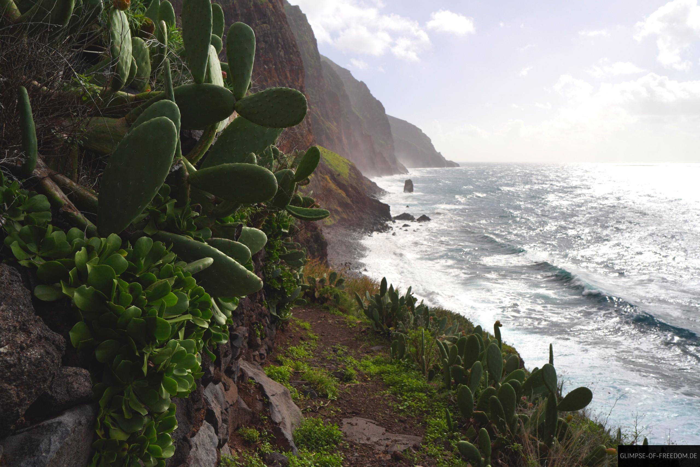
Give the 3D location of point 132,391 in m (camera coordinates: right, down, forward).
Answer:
(-0.91, 0.66, 1.71)

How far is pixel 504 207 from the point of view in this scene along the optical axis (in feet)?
153

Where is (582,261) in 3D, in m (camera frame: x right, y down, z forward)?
(13.25, 1.57, 23.33)

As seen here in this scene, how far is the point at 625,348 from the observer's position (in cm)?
1232

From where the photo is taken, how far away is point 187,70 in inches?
127

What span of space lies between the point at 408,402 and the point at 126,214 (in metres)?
3.65

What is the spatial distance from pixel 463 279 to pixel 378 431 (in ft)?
50.7

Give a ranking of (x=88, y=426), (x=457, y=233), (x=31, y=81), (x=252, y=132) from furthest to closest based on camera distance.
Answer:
(x=457, y=233) → (x=252, y=132) → (x=31, y=81) → (x=88, y=426)

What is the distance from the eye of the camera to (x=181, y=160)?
2.66 m

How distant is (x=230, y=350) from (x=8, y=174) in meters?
1.93

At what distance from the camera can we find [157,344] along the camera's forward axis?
1751 mm

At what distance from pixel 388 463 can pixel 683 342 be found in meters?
13.9

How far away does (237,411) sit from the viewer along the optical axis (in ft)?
10.4

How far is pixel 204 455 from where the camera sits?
2357mm

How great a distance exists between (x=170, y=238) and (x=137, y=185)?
37 cm

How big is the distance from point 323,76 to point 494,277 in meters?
68.5

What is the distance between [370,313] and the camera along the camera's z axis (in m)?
6.88

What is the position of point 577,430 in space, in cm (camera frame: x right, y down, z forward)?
(203, 175, 365)

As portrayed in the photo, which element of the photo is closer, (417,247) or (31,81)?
(31,81)

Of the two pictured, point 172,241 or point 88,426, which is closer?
point 88,426

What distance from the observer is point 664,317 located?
1477cm

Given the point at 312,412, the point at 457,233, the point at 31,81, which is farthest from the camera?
the point at 457,233

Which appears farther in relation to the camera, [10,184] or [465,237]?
[465,237]
